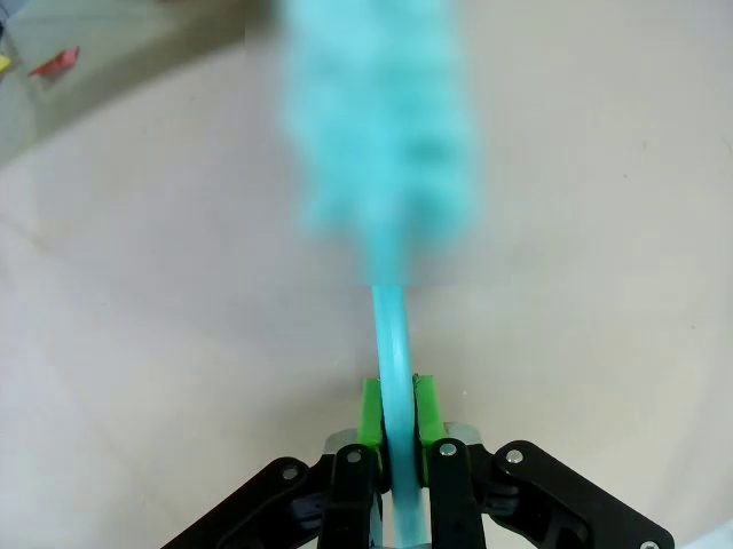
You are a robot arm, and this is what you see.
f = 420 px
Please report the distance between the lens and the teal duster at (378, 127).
I'd estimate 10.6 cm.
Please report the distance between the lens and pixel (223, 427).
I'd estimate 22.5 cm.
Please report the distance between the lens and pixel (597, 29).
I'd estimate 20.4 cm.
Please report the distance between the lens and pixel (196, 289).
I'd estimate 22.4 cm.
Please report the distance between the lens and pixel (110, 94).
I'd estimate 22.7 cm.
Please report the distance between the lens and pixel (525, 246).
I'd estimate 21.2 cm.
